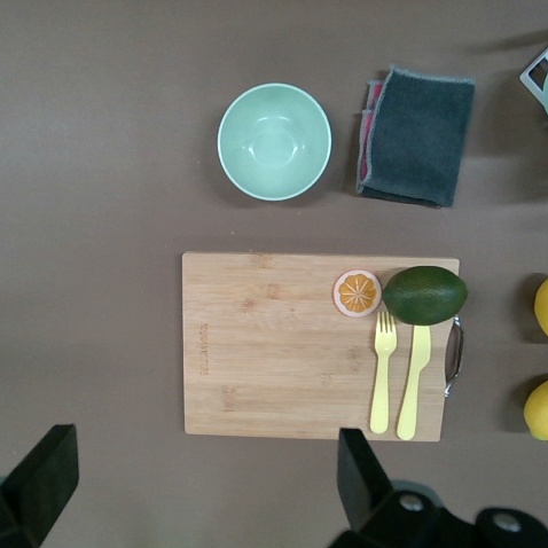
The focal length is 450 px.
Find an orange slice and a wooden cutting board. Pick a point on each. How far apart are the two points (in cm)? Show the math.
Orange slice: at (357, 291), depth ≈ 53.4 cm
Wooden cutting board: at (278, 366), depth ≈ 56.2 cm
Gap across the image ≈ 13.3 cm
Depth gap = 56.2 - 53.4 = 2.8 cm
Total distance = sqrt(gap across the image^2 + depth gap^2) = sqrt(13.3^2 + 2.8^2) = 13.6 cm
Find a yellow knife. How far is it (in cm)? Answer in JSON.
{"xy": [420, 337], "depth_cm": 54.2}
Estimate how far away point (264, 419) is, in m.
0.58
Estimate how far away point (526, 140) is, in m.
0.51
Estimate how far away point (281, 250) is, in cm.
54.6
